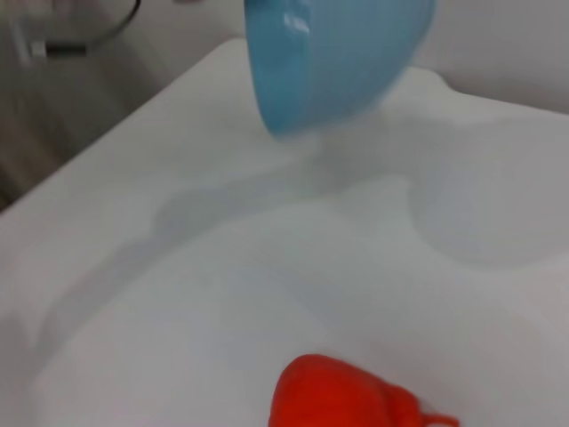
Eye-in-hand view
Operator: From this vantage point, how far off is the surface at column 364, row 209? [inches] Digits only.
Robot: 18
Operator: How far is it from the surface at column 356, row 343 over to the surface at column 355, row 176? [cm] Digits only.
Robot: 17
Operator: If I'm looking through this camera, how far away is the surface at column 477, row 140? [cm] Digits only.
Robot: 46
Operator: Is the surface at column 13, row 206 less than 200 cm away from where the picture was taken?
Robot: Yes.
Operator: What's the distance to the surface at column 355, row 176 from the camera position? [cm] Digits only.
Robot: 48
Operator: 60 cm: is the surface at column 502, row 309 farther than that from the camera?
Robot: No.
